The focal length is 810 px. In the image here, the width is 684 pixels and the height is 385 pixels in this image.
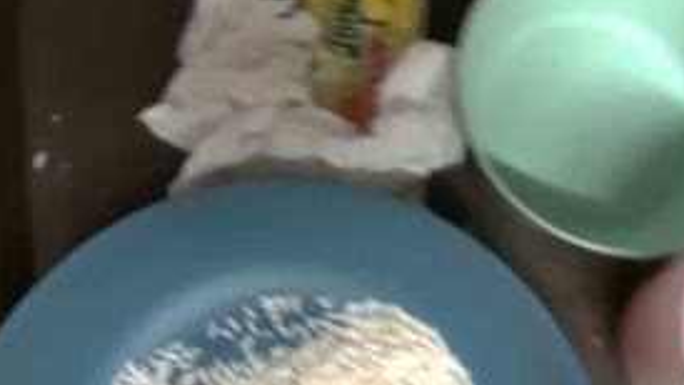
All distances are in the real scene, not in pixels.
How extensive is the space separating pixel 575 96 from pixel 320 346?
139 millimetres

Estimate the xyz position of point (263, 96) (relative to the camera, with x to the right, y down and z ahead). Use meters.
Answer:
(-0.028, -0.034, 0.293)

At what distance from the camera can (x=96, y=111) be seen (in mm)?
316

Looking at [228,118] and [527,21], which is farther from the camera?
[527,21]

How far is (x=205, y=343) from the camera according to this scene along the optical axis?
0.296 m

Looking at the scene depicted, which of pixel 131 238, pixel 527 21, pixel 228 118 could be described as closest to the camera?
pixel 131 238

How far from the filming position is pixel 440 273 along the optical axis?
0.908 ft

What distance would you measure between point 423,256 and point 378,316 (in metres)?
0.036

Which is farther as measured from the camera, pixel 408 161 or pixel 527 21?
pixel 527 21

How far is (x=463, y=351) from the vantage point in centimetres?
29.0

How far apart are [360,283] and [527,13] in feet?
0.391

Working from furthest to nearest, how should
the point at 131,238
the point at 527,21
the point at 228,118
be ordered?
the point at 527,21 > the point at 228,118 > the point at 131,238

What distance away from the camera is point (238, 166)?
0.281 metres

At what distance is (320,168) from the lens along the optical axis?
284 mm

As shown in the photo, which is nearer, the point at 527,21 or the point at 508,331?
the point at 508,331

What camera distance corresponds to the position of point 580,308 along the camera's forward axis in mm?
303

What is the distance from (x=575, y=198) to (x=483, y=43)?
7.2 cm

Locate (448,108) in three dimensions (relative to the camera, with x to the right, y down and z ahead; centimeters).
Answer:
(3.8, -2.9, 28.5)

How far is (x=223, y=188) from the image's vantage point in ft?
0.869

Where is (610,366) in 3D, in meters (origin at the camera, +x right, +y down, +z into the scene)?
(0.101, 0.065, 0.298)

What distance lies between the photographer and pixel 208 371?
0.293 meters

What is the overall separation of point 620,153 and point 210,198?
16.1cm

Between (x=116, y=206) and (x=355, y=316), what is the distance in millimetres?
98
